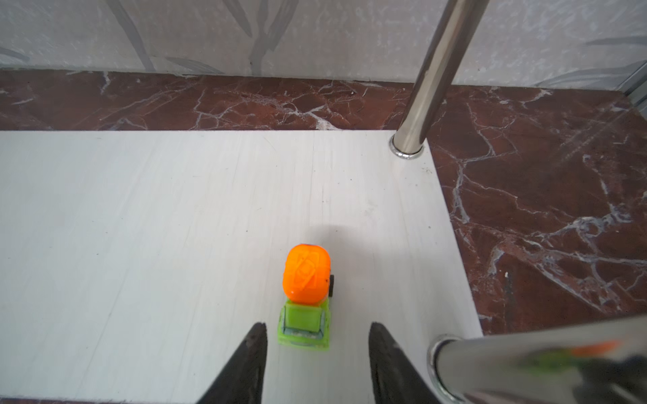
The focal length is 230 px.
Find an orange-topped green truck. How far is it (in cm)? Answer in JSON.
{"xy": [304, 320], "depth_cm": 11.7}
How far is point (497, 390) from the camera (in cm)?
9.1
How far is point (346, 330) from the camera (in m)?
0.140
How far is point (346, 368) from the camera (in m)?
0.131
